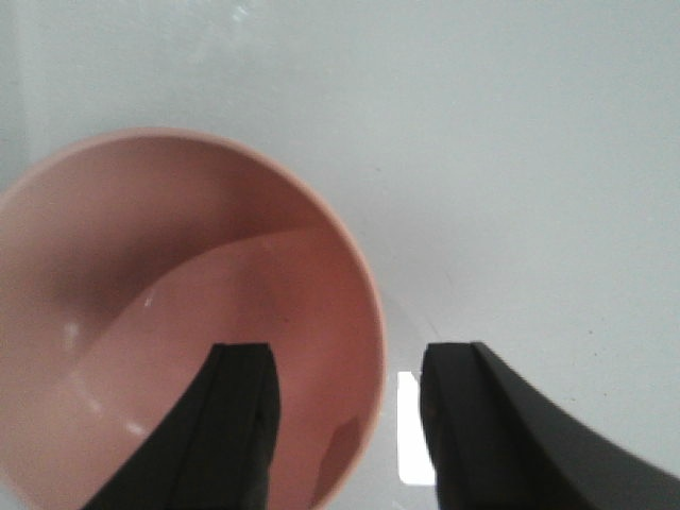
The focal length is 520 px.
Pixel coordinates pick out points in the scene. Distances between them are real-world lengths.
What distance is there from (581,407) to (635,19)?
15.6 cm

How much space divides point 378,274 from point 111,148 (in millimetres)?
109

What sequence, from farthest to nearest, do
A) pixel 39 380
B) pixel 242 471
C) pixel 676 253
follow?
1. pixel 676 253
2. pixel 39 380
3. pixel 242 471

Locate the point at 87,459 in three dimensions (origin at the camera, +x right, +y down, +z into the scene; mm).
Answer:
(-89, 77, 188)

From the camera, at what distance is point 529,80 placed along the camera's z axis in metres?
0.212

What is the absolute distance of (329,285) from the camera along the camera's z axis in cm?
19.6

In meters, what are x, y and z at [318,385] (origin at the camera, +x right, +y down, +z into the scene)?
(-0.007, 0.050, 0.186)

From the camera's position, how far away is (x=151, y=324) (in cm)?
21.1

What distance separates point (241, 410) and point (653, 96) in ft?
0.678

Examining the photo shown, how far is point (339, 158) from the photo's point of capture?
20.9 centimetres

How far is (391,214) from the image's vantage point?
0.211 m

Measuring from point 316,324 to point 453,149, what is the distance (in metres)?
0.089

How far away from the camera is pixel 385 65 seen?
21.0cm

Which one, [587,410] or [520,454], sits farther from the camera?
[587,410]

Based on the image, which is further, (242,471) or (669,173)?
(669,173)

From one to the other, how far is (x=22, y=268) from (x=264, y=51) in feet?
0.381

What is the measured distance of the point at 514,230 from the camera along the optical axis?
8.34 inches

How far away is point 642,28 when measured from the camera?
0.210 meters

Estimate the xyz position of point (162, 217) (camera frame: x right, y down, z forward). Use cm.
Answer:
(-6.5, -0.9, 19.5)

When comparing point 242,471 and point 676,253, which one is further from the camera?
point 676,253

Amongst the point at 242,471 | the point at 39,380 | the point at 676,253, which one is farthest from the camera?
the point at 676,253

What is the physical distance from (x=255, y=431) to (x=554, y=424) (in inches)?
1.85

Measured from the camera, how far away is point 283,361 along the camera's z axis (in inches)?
7.93
